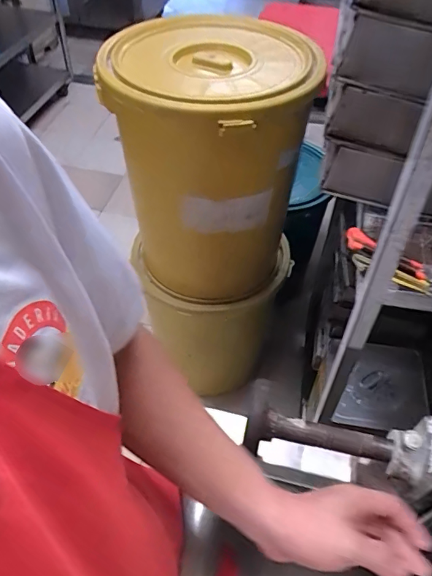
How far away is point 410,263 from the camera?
28.11 inches

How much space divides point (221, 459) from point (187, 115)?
72.5cm

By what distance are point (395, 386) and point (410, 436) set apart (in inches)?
25.28

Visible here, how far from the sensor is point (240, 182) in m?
0.942

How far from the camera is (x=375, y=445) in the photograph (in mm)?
519

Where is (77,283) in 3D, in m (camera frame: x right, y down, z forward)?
(-0.085, -0.003, 0.275)

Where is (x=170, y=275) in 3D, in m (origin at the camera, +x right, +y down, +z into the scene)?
(-0.126, -0.035, 1.257)

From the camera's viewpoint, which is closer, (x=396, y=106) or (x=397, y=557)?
(x=397, y=557)

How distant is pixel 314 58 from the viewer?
3.043 feet

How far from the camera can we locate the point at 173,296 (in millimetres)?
1217

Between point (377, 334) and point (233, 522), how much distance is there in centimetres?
92.1

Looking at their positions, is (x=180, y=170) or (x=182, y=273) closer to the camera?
(x=180, y=170)

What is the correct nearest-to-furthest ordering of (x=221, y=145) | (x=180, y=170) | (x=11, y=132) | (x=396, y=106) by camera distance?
1. (x=11, y=132)
2. (x=396, y=106)
3. (x=221, y=145)
4. (x=180, y=170)

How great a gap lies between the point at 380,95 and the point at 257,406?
505mm

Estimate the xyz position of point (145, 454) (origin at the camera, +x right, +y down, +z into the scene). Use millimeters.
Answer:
(-67, 160, 431)

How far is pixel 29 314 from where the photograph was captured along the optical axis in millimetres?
235

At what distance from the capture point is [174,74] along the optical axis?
91.4 centimetres

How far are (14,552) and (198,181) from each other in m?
0.918

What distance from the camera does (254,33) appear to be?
3.414ft

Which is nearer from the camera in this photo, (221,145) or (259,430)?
(259,430)

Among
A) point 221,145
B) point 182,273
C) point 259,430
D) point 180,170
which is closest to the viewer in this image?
point 259,430

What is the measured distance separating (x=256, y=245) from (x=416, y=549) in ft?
2.962

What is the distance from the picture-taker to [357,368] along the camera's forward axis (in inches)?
44.27
